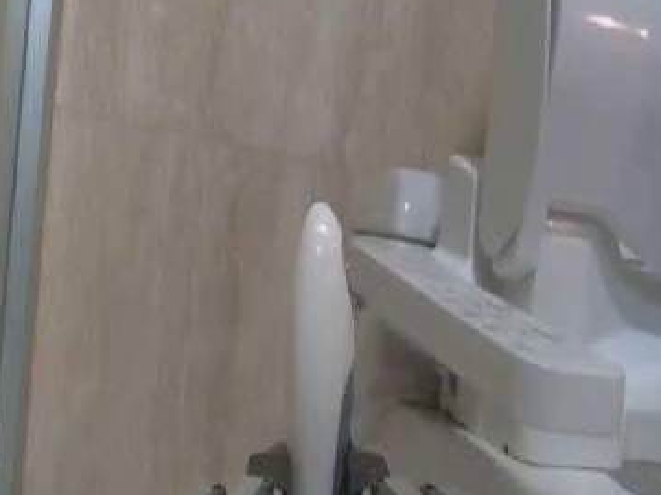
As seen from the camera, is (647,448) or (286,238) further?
(286,238)

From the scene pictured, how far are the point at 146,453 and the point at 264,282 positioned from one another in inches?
8.77

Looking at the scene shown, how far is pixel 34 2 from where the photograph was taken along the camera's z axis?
656 mm

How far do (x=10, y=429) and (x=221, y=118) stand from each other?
1.269ft

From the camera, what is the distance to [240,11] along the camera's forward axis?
0.779 m

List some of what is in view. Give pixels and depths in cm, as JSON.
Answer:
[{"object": "toilet brush", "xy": [321, 367], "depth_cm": 18.1}]

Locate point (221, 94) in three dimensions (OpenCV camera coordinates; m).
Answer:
(-0.143, -0.149, 0.771)

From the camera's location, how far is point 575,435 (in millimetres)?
306

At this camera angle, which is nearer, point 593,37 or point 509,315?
point 509,315

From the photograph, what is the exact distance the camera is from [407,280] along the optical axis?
0.455m

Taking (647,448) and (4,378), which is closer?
(647,448)

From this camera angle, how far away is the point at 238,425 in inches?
30.55

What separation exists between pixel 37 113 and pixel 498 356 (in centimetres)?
60.1

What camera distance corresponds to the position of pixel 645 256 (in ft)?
1.743

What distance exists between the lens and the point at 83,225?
2.366 ft

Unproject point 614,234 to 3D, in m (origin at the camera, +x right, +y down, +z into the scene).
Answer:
(0.238, -0.008, 0.520)

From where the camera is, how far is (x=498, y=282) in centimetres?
51.9

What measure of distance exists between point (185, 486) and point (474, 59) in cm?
59.3
